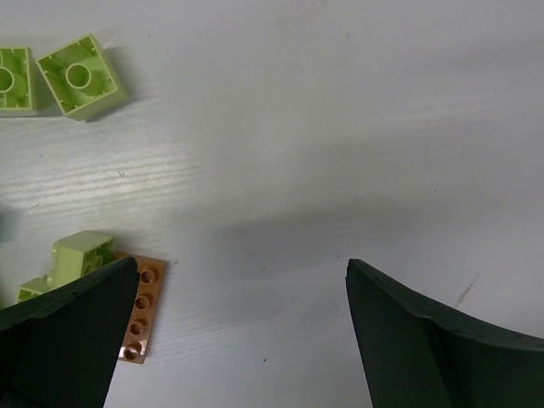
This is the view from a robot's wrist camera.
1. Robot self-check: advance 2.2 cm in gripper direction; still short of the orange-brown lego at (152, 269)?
Yes
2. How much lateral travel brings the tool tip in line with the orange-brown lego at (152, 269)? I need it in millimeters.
Should be 54 mm to the left.
